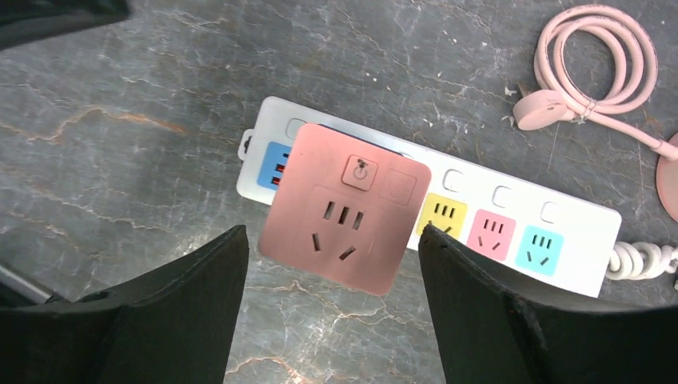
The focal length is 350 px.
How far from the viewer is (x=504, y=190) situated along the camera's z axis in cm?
26.8

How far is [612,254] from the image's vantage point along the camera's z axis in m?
0.280

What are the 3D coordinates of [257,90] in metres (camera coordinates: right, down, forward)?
(-0.065, -0.085, 0.285)

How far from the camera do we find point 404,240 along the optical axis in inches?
5.70

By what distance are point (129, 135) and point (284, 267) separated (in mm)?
166

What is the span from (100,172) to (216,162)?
93 mm

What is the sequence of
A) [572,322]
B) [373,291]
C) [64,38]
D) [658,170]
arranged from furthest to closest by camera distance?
[658,170], [64,38], [373,291], [572,322]

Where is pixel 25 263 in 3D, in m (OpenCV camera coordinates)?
(-0.251, 0.057, 0.275)

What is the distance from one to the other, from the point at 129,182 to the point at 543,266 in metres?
0.339

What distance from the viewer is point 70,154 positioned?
0.276 metres

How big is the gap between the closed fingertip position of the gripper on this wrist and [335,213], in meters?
0.011

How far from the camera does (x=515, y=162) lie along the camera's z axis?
0.300 meters

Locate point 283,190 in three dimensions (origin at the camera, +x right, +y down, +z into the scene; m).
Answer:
(-0.022, -0.001, 0.142)

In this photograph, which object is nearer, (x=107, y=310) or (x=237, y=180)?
(x=107, y=310)

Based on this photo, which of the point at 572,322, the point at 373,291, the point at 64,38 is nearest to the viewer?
the point at 572,322

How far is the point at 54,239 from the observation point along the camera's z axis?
0.276 m

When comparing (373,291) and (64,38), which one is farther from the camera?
(64,38)

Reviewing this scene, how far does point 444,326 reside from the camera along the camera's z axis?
115 millimetres

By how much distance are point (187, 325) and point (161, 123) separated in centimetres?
23.7

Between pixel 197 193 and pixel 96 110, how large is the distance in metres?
0.104

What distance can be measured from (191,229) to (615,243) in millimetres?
351

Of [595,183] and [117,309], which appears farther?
[595,183]

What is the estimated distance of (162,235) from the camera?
282mm

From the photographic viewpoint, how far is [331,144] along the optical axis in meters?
0.141

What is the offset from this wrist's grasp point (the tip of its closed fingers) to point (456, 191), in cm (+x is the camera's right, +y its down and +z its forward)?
(9.3, -1.8, 11.6)

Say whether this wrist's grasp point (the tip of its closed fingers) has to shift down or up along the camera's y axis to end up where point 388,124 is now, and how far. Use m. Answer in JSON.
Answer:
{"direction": "up", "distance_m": 0.075}

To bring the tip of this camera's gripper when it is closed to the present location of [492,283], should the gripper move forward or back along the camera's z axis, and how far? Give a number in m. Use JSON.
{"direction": "back", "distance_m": 0.065}
